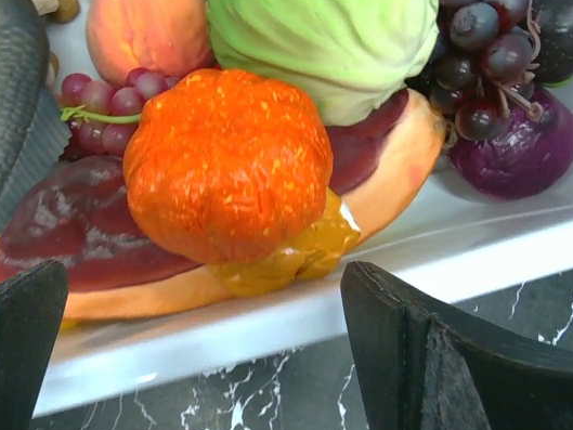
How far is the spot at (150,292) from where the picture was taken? 8.9 inches.
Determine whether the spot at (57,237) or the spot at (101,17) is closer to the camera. The spot at (57,237).
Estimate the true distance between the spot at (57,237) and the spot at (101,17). 5.0 inches.
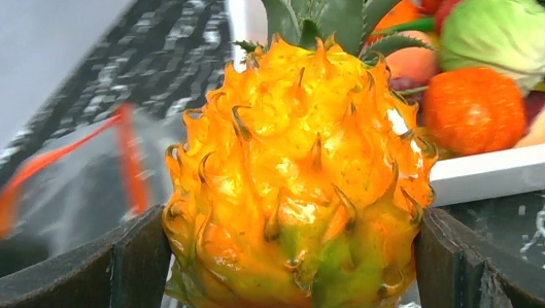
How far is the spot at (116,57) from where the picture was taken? 27.3 inches.
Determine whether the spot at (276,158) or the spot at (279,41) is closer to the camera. The spot at (276,158).
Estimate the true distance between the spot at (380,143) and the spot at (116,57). 25.0 inches.
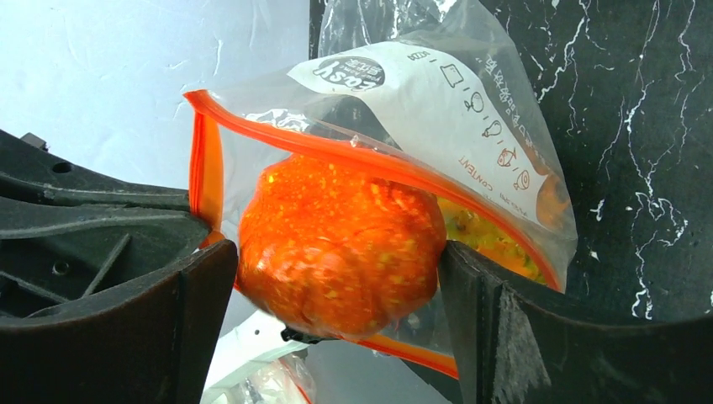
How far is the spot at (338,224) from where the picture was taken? 4.8 inches.
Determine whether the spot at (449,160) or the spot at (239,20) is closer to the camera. The spot at (449,160).
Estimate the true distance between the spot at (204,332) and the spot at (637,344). 4.4 inches.
